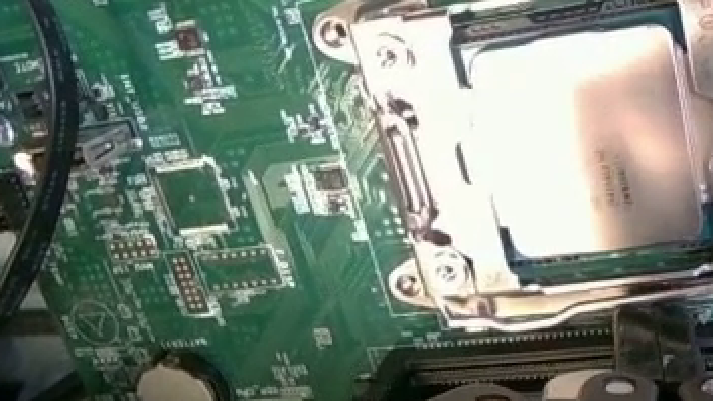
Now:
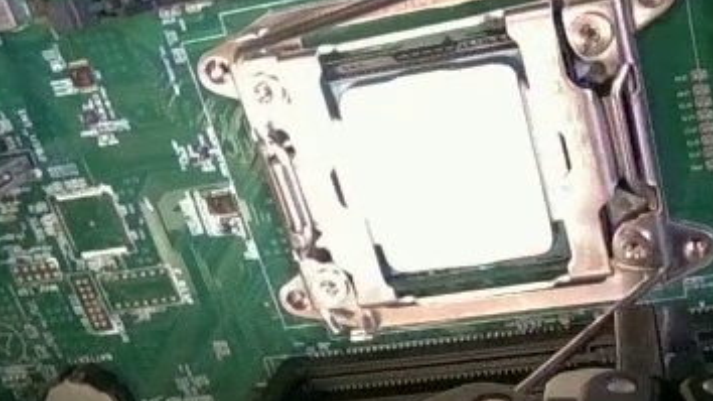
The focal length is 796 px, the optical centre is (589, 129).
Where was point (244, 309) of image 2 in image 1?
[350, 294]
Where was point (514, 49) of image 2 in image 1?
[670, 9]
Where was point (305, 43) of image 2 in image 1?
[431, 2]
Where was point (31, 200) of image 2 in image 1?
[130, 172]
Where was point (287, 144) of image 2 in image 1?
[407, 113]
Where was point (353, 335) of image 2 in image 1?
[467, 326]
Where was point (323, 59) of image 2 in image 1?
[454, 19]
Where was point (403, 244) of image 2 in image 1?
[530, 227]
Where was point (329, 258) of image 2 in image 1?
[448, 241]
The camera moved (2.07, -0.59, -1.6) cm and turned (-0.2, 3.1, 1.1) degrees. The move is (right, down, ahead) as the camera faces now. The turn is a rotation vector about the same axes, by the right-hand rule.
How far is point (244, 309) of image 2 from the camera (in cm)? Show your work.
Same point in image 1: (350, 294)
Lens distortion: small
With the camera's turn undone = (350, 294) rotated by (0.2, -3.1, -1.1) degrees = (306, 299)
Disparity in x = 306 - 244 = 62 px
Pixels from centre = 306 - 589 = -283 px
Depth = (focal length × move right - pixels from centre × move ahead) / disparity = (796 × 2.07 - (-283) × (-1.6)) / 62 = (1647.72 - 452.8) / 62 = 1194.92 / 62 = 19.3 cm
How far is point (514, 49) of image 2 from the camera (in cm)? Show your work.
Same point in image 1: (670, 9)
Lens distortion: small
With the camera's turn undone = (670, 9) rotated by (0.2, -3.1, -1.1) degrees = (624, 6)
Disparity in x = 624 - 514 = 110 px
Pixels from centre = 624 - 589 = 35 px
Depth = (focal length × move right - pixels from centre × move ahead) / disparity = (796 × 2.07 - 35 × (-1.6)) / 110 = (1647.72 - (-56)) / 110 = 1703.72 / 110 = 15.5 cm
